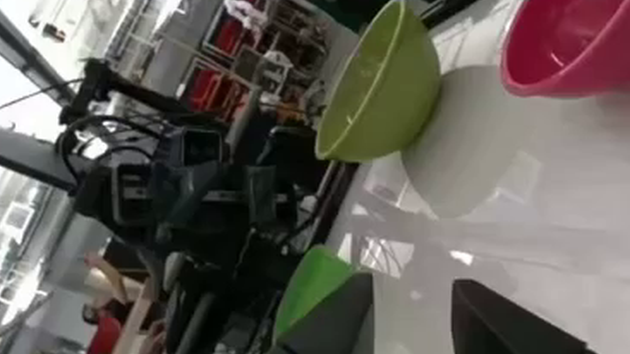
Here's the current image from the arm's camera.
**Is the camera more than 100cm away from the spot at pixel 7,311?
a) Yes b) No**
a

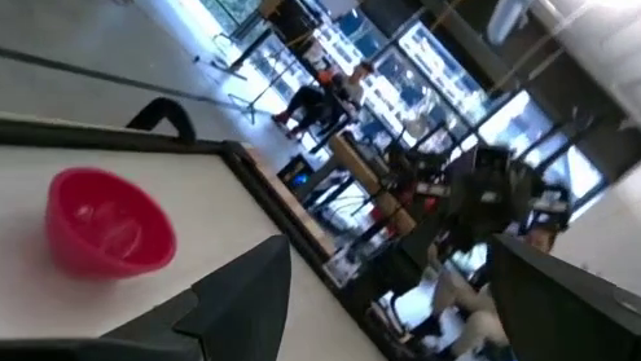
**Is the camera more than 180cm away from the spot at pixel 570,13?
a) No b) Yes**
b

